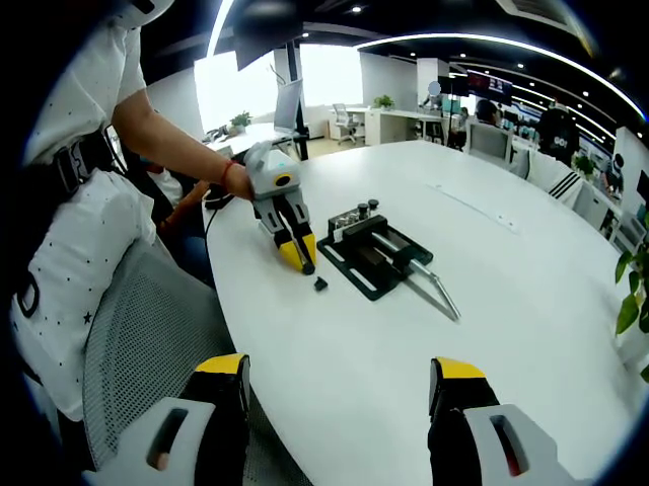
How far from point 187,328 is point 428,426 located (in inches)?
11.75

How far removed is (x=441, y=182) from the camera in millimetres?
570

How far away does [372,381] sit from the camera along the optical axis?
0.20 meters

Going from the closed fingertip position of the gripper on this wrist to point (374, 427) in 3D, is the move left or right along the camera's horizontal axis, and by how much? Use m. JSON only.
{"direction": "right", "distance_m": 0.035}

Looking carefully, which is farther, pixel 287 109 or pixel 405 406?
pixel 287 109

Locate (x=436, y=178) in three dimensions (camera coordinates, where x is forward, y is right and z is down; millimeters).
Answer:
(595, 322, -249)

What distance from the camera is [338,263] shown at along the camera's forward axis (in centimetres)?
32.8

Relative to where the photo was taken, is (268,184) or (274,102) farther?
(274,102)

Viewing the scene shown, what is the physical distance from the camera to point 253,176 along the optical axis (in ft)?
0.92

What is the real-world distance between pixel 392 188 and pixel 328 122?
4.82 meters

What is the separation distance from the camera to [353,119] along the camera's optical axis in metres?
3.75

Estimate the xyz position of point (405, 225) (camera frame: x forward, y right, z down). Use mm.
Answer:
(406, 139, -63)

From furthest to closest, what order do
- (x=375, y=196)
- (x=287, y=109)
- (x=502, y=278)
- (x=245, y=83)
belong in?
(x=245, y=83) > (x=287, y=109) > (x=375, y=196) > (x=502, y=278)

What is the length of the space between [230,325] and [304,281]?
12.5 cm

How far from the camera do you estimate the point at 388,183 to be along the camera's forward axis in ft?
1.84

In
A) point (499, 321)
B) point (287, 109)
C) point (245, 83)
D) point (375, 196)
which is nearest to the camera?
point (499, 321)

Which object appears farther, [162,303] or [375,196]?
[375,196]

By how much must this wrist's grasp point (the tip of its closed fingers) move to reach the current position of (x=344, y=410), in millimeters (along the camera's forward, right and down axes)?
(51, 6, 93)

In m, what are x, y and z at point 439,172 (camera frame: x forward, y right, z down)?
(0.638, 0.361, -0.292)

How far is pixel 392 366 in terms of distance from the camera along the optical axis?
0.686 ft

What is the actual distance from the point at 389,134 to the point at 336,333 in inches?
166.25

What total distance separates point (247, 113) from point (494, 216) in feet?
10.76

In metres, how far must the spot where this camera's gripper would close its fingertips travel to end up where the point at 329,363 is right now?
0.11

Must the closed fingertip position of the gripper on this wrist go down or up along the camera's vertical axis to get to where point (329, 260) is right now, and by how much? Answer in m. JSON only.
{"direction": "up", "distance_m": 0.056}

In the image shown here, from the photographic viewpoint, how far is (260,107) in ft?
11.23

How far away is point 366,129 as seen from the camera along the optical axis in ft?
11.88

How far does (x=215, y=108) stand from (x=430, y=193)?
4518mm
